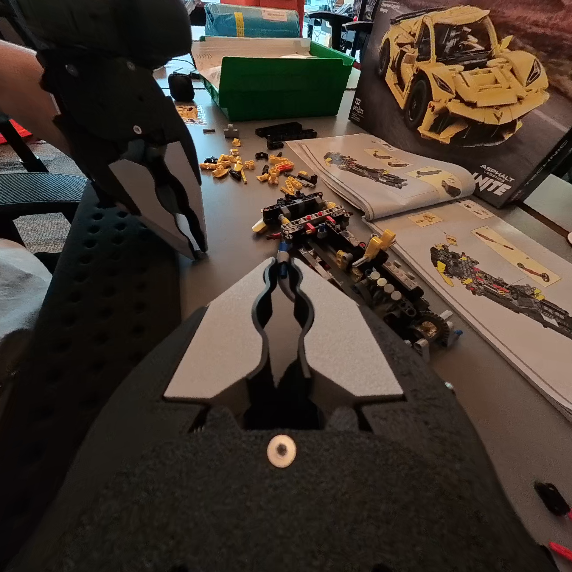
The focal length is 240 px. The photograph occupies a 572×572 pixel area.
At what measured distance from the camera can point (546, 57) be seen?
0.278m

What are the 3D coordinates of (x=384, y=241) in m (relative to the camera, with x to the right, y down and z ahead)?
(0.084, -0.038, 0.204)

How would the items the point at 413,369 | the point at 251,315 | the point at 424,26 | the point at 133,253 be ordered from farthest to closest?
1. the point at 424,26
2. the point at 133,253
3. the point at 251,315
4. the point at 413,369

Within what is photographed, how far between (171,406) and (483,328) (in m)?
0.267

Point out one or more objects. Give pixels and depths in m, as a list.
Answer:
- grey-and-blue pin [283,261]: 0.137 m
- chassis [334,247]: 0.263 m

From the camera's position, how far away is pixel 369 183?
36.4 cm

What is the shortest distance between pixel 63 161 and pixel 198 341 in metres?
2.358

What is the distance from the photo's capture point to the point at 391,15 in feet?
1.354

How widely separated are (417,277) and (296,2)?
1.485 m

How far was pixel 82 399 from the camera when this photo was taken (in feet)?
0.482

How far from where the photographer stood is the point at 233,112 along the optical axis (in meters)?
0.489

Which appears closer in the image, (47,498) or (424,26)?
(47,498)

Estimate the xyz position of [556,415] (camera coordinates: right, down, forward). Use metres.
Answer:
(0.204, 0.098, 0.181)

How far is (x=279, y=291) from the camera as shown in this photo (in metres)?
0.236

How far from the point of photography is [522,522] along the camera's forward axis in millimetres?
142

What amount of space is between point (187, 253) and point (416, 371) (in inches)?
8.86

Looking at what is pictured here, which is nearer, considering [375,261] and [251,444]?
[251,444]

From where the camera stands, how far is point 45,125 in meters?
0.187
